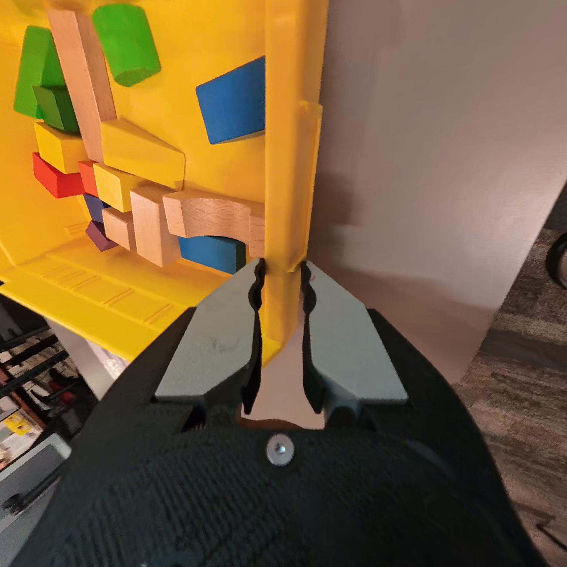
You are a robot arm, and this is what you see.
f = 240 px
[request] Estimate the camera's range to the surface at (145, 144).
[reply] Close to 0.17m.
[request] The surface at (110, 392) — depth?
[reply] Roughly 0.06m from the viewpoint.
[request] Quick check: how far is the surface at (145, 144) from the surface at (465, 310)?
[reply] Looks like 0.25m.
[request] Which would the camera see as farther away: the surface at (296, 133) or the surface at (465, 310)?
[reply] It's the surface at (465, 310).
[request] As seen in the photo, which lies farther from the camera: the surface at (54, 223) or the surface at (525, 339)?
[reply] I think the surface at (525, 339).
